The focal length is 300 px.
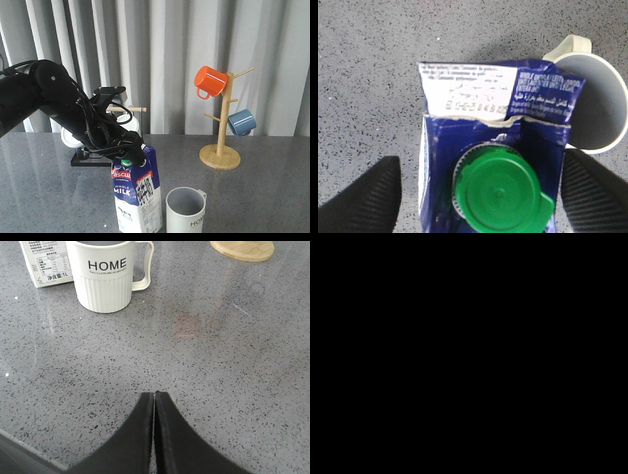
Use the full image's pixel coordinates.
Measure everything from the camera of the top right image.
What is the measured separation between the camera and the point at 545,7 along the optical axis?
367mm

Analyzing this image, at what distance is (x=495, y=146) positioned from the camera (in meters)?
0.121

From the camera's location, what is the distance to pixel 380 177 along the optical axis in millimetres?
96

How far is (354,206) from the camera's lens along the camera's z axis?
0.081 meters

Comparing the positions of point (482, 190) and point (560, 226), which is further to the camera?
point (560, 226)

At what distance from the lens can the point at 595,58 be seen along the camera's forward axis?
254 millimetres

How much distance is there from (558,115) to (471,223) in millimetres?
52

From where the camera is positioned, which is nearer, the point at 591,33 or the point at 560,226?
the point at 560,226

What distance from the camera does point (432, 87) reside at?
114 millimetres

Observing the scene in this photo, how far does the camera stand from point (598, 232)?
0.087 metres

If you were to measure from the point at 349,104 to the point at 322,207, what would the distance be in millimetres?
247

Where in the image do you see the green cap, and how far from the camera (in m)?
[500,196], 0.111 m

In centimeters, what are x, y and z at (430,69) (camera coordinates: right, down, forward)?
(-1.6, -1.7, 11.2)

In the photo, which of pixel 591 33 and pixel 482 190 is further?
pixel 591 33

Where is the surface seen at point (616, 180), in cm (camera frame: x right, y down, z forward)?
(4.1, 1.8, 8.7)

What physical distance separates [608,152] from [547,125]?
0.859 feet

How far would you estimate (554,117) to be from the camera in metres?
0.120

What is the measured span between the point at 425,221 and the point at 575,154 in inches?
2.49
